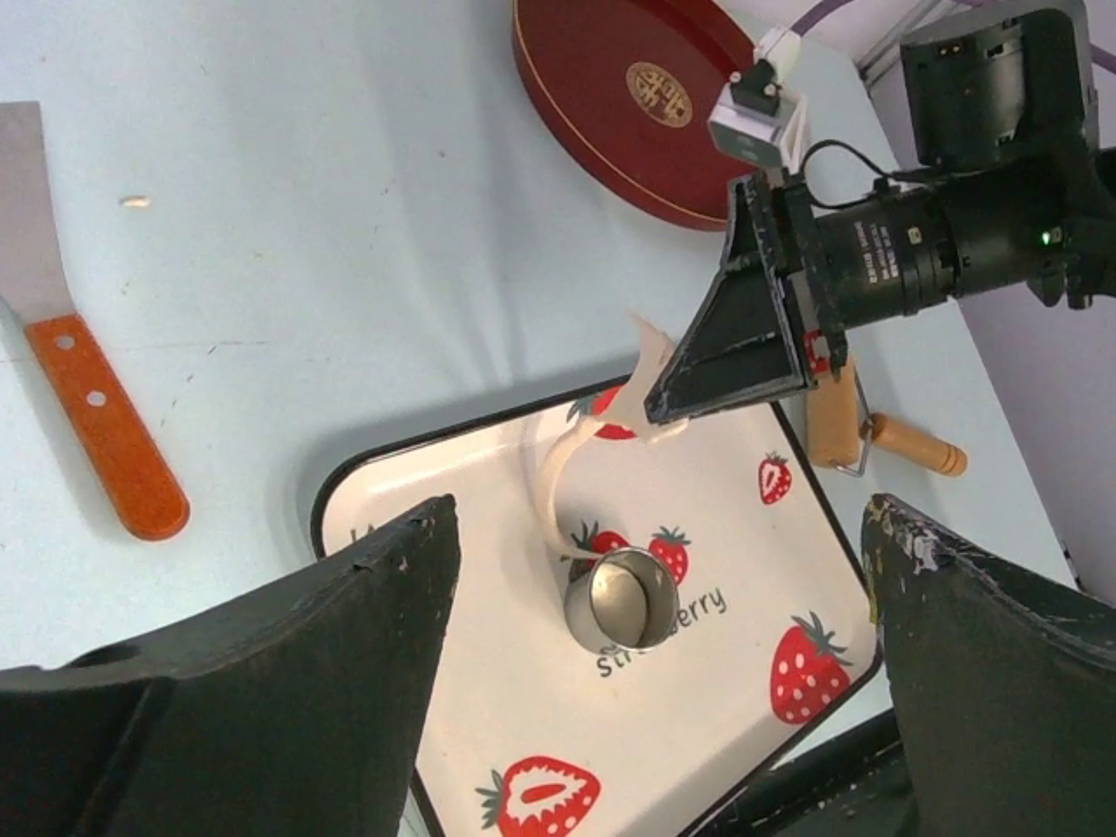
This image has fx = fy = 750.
wondering how long the orange handle at (135, 475) is
(A) 0.240 m
(B) 0.116 m
Answer: B
